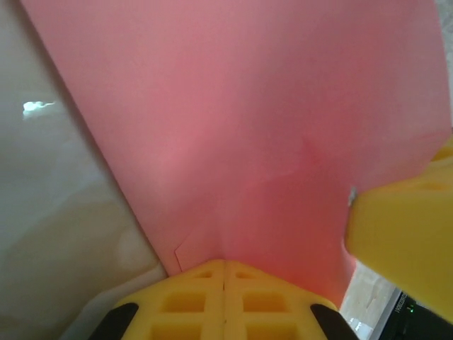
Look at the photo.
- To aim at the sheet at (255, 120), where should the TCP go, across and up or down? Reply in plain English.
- Depth aside, aligning with the sheet at (255, 120) needs a move of 0.009 m to the right and 0.050 m up.
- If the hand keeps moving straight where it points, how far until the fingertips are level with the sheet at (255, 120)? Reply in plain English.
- Ignoring sideways offset, the sheet at (255, 120) is ahead of the fingertips along the tool axis by 0.010 m.
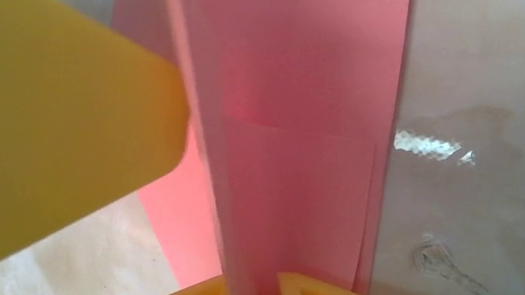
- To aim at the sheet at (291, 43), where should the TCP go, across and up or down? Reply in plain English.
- Depth aside, aligning with the sheet at (291, 43) needs a move of 0.007 m to the right and 0.051 m up.
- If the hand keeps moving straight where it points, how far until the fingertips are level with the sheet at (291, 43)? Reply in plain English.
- Ignoring sideways offset, the sheet at (291, 43) is ahead of the fingertips along the tool axis by 0.027 m.
